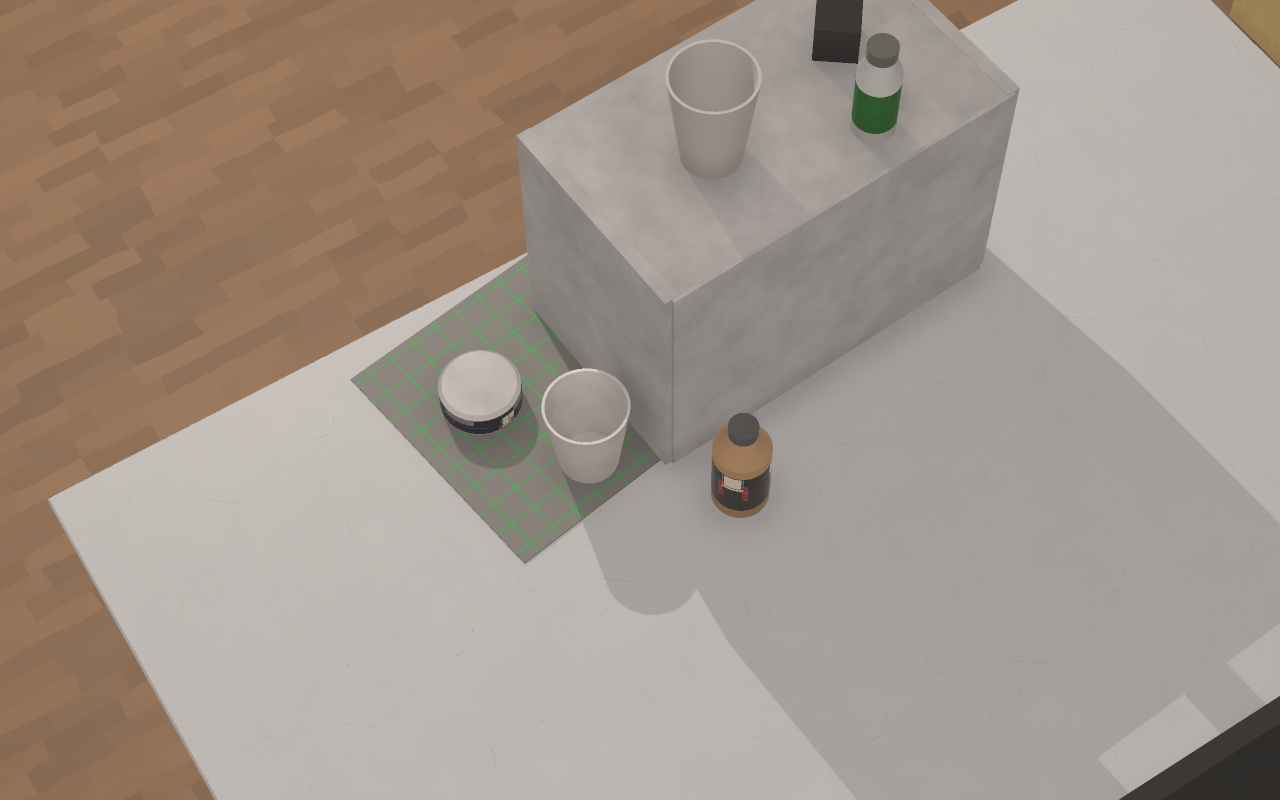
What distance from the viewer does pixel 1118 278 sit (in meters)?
2.356

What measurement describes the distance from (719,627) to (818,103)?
1.678 ft

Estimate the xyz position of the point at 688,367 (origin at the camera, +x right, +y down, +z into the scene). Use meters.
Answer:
(0.046, -0.031, 2.106)

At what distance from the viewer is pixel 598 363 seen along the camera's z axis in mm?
2251

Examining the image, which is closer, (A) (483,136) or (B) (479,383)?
(B) (479,383)

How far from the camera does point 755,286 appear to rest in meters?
2.070

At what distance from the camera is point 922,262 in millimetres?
2262

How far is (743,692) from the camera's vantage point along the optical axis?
211.3cm

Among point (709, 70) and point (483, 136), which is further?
point (483, 136)

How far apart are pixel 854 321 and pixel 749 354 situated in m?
0.152

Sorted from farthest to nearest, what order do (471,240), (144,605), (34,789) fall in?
1. (471,240)
2. (34,789)
3. (144,605)

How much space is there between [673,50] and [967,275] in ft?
1.414

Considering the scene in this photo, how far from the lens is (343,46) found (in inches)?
145.72

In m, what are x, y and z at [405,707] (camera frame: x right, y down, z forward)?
(-0.223, 0.292, 2.109)

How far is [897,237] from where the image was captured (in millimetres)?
2182

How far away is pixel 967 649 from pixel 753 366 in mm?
345

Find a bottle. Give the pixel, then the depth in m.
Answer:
(741,467), 2.132 m

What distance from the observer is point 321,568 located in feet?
7.175

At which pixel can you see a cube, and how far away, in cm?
[837,31], 209.9 cm
